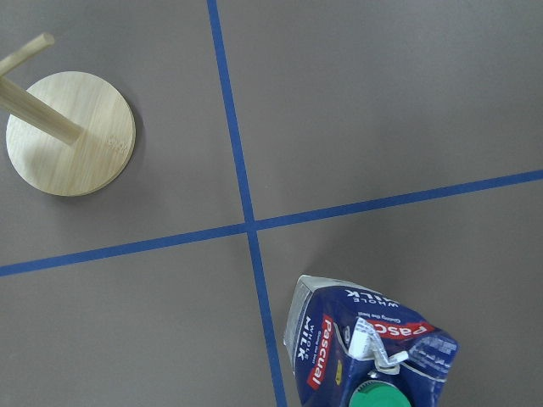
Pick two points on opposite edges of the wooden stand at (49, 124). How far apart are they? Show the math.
Real span ≈ 12.3 cm
Edge pixels: (7, 152), (111, 85)
Apparent span = sqrt((111 - 7)^2 + (152 - 85)^2) = 124 px
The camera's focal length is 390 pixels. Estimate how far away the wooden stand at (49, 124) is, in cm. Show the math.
Distance = focal length * real span / apparent span = 390 * 12.3 / 124 = 38.7 cm
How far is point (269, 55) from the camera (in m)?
0.423
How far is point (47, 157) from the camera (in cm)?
39.5
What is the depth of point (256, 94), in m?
0.419
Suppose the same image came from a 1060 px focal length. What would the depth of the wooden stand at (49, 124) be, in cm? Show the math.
Distance = focal length * real span / apparent span = 1060 * 12.3 / 124 = 105.1 cm
